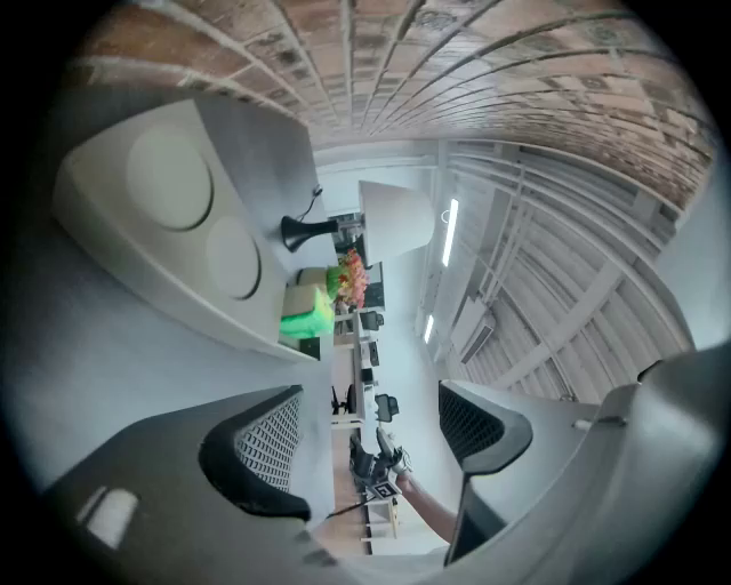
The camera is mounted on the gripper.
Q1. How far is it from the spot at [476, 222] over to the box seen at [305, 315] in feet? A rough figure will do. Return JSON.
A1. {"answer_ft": 10}

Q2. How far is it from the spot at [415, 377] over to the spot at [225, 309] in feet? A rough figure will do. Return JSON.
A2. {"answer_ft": 15}

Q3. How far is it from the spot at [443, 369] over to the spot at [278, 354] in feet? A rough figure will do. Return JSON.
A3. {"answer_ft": 16}

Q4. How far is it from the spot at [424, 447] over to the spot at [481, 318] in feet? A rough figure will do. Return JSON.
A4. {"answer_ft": 11}

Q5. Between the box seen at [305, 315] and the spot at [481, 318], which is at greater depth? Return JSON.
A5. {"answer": "spot at [481, 318]"}

